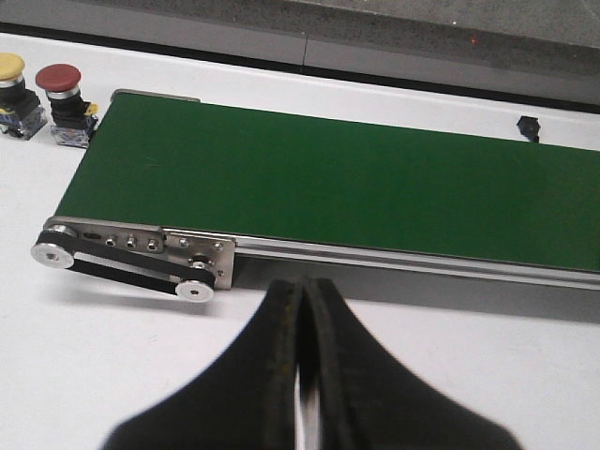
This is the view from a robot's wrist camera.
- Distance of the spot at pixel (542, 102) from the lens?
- 631 mm
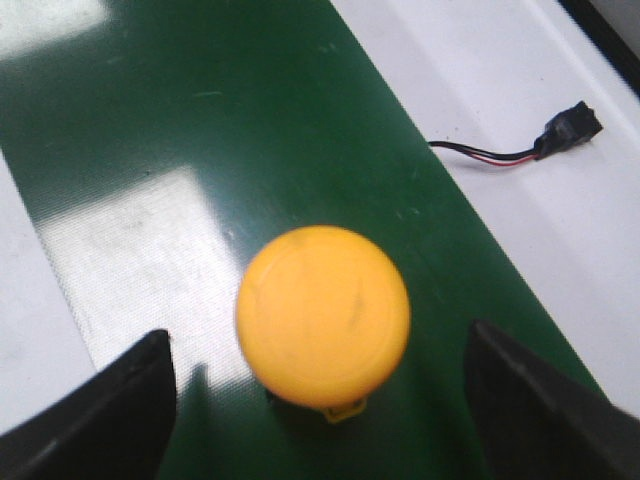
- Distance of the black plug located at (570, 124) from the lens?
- 282 mm
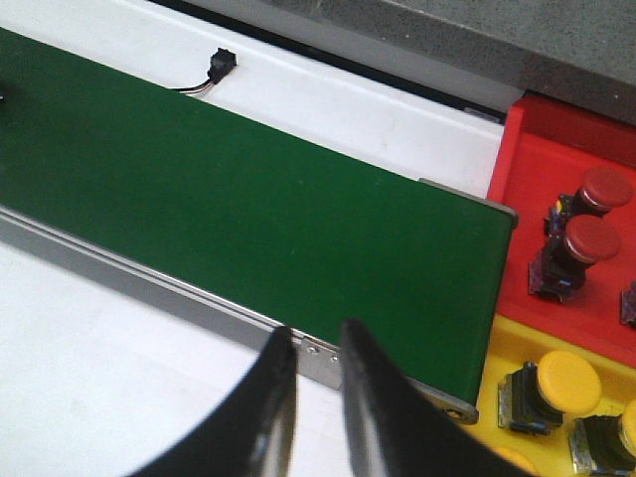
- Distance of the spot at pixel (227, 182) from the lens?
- 363 mm
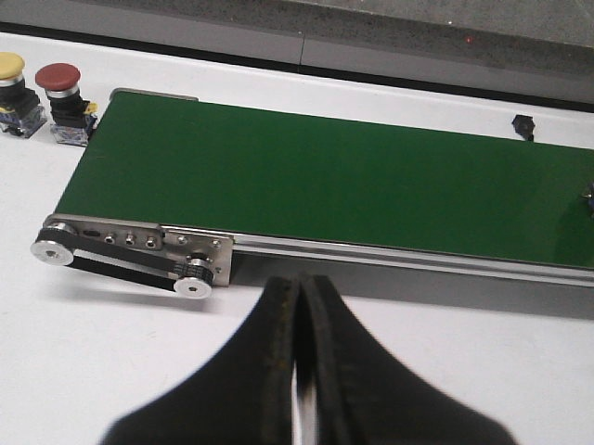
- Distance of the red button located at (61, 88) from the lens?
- 412 mm
